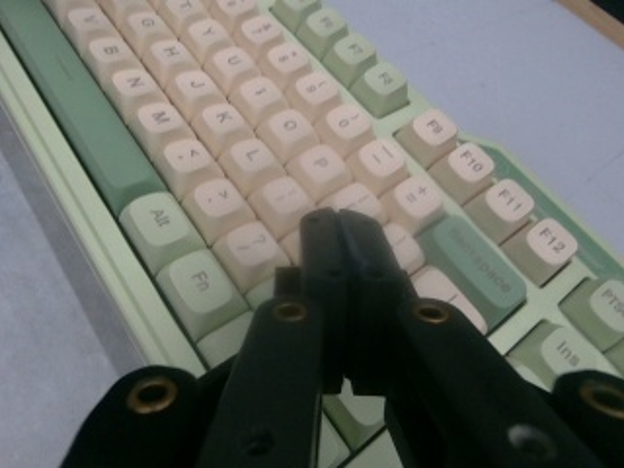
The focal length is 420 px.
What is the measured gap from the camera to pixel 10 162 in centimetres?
15.2

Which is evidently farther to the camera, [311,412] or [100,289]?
[100,289]

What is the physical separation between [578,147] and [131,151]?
0.234 metres

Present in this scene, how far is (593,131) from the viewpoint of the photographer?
251 millimetres

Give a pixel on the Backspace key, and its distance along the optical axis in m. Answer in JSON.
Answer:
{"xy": [478, 270], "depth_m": 0.133}

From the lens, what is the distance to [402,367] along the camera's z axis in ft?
0.238

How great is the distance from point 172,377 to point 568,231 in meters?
0.149

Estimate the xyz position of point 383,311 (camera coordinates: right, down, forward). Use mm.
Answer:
(13, 14, 78)

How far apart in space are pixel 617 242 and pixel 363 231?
178mm

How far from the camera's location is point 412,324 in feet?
0.230

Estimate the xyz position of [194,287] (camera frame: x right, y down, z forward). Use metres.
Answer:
(-0.032, 0.015, 0.114)

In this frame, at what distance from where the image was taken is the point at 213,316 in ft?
0.369

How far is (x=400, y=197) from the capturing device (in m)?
0.142

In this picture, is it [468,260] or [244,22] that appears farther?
[244,22]

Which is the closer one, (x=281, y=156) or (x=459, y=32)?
(x=281, y=156)

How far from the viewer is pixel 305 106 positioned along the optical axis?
0.516 ft

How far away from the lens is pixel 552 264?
0.453ft

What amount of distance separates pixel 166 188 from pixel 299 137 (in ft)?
0.159
